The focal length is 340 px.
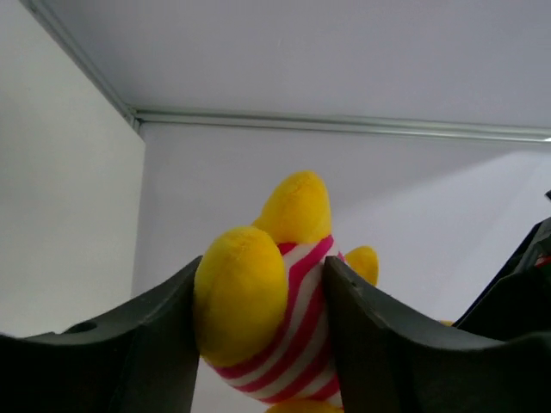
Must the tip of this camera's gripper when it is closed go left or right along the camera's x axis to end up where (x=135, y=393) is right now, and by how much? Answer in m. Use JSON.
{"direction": "left", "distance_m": 0.022}

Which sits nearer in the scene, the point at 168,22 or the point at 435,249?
the point at 168,22

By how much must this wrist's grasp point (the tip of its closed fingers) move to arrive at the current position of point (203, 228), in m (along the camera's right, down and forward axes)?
(-0.141, 0.018, 0.530)

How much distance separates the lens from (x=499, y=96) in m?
0.598

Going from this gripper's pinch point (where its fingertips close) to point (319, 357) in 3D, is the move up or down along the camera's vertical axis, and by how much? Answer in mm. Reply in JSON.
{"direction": "down", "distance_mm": 28}

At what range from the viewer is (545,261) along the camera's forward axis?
12.7 cm

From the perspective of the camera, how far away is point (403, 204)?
713mm

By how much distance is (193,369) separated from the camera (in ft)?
0.328

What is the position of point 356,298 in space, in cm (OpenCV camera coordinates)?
(2.2, 2.4, 8.9)

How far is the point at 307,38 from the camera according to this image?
0.474 metres

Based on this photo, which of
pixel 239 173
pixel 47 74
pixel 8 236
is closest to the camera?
pixel 8 236

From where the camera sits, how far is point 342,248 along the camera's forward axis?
691 mm

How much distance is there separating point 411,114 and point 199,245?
0.507 meters

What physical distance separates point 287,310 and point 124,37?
0.529m

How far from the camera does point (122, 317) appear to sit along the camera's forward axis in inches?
3.02

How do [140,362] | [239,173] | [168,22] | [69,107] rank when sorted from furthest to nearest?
1. [239,173]
2. [168,22]
3. [69,107]
4. [140,362]

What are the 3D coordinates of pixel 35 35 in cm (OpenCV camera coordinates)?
(-23.0, -16.7, 32.1)

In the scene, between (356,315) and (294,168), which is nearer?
(356,315)

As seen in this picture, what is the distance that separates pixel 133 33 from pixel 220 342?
0.518 m

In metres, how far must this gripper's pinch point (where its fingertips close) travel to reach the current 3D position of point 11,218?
0.278

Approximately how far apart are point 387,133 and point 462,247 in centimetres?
28.9

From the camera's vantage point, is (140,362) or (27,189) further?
(27,189)

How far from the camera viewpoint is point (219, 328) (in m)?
0.094

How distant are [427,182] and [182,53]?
545mm

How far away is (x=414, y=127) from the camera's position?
71.2cm

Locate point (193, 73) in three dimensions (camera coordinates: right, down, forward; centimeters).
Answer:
(-14.1, -23.4, 57.7)

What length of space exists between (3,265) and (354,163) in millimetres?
608
